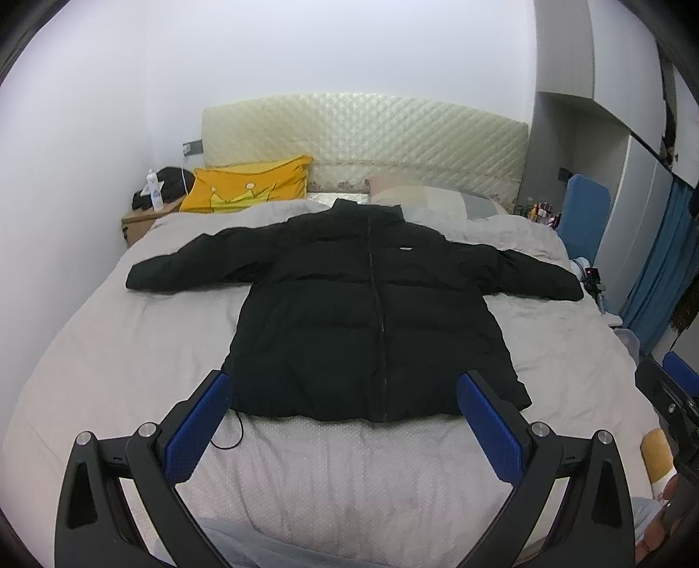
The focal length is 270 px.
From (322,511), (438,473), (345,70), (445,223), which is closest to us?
(322,511)

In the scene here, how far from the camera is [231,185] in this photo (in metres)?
1.14

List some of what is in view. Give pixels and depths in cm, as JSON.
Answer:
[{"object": "bed", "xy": [131, 358], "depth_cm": 43.1}, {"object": "black jacket", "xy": [371, 323], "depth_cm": 46.8}]

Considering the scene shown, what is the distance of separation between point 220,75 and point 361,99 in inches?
32.11

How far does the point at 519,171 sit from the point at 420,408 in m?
1.47

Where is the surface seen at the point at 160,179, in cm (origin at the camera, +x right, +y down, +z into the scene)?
(-112.4, -69.3, 126.7)

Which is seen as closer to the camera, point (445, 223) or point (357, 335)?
point (357, 335)

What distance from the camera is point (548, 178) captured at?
116.5 centimetres

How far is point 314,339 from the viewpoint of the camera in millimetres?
426

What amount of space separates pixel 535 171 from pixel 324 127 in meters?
1.21

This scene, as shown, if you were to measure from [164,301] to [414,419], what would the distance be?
621mm

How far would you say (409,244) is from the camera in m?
0.70

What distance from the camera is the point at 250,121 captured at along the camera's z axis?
112.0 cm

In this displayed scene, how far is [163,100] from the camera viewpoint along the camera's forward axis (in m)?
1.05

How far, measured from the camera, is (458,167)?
1.19 meters

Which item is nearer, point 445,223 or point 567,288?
point 567,288

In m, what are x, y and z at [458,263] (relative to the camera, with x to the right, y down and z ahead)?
(0.282, -0.071, 0.626)

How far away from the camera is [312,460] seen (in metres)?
0.32
